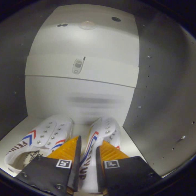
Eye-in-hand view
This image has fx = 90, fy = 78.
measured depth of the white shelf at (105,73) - 230 mm.
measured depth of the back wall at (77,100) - 241 mm.
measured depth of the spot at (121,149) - 178 mm.
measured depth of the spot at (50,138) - 130 mm.
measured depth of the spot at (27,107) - 227 mm.
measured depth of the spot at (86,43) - 200 mm.
